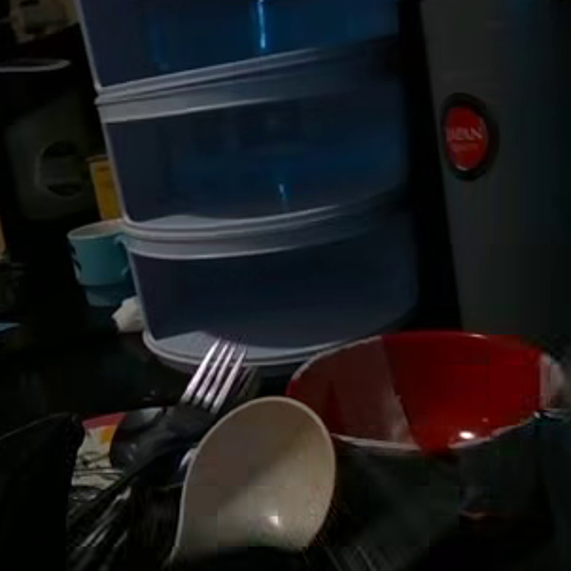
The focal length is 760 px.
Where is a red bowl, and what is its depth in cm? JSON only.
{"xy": [433, 392], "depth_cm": 40.8}
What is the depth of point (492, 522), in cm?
32.7
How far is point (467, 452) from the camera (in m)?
0.297
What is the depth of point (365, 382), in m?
0.410
